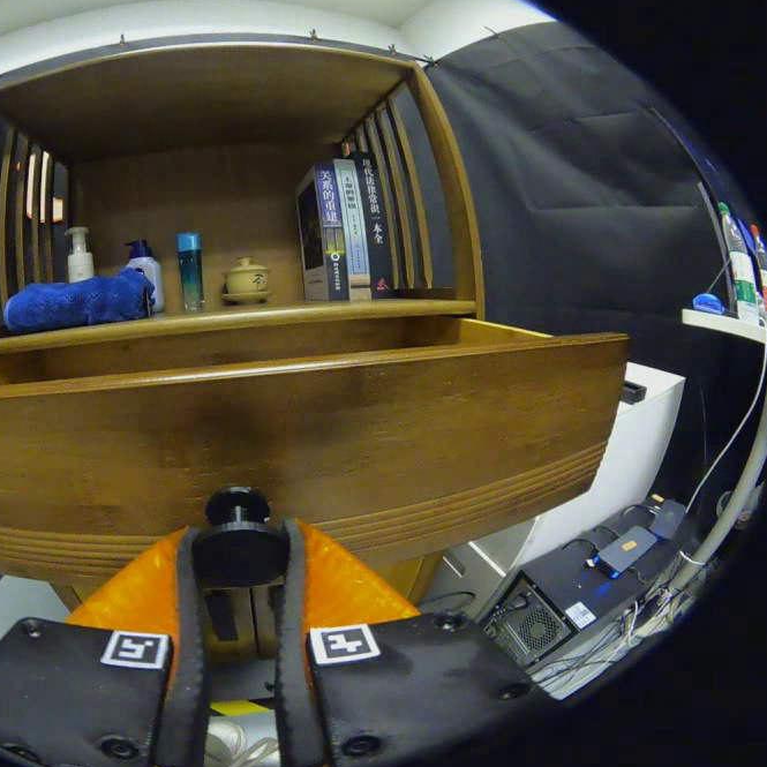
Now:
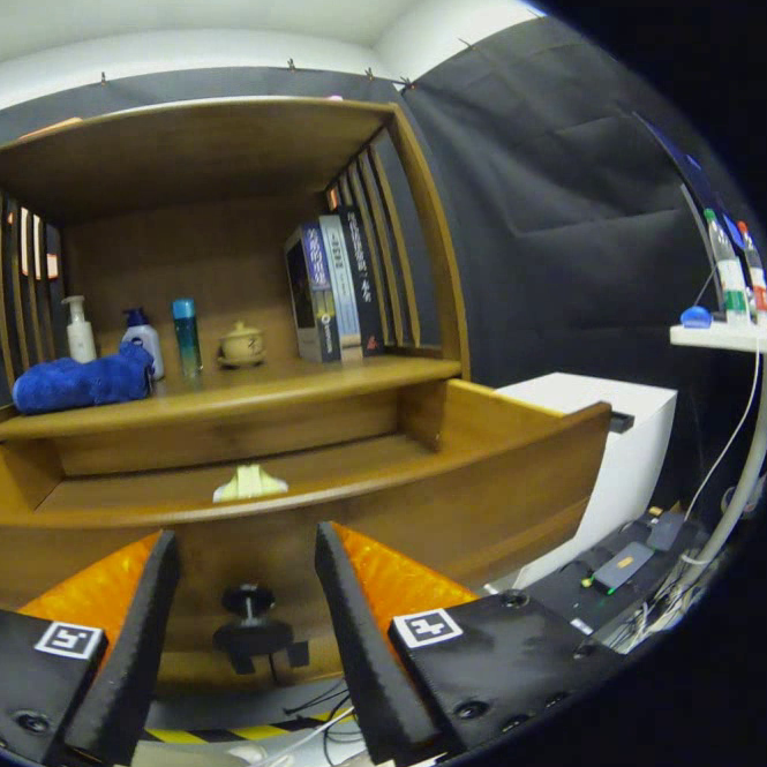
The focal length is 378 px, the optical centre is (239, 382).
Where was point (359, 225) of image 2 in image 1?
[374, 172]
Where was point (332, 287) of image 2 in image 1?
[343, 226]
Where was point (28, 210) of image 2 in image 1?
[38, 145]
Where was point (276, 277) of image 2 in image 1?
[286, 221]
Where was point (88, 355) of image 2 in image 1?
[86, 279]
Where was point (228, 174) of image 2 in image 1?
[244, 116]
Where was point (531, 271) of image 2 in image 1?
[543, 247]
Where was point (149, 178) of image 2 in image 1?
[163, 115]
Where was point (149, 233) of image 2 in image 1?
[159, 172]
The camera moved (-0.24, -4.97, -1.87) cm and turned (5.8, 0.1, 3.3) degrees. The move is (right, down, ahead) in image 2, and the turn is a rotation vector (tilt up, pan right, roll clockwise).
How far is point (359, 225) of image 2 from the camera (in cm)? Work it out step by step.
In image 1: (374, 172)
Lens distortion: too large to triangulate
Estimated depth ≈ 48.2 cm
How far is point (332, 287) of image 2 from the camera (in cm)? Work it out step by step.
In image 1: (343, 226)
Lens distortion: too large to triangulate
Estimated depth ≈ 49.4 cm
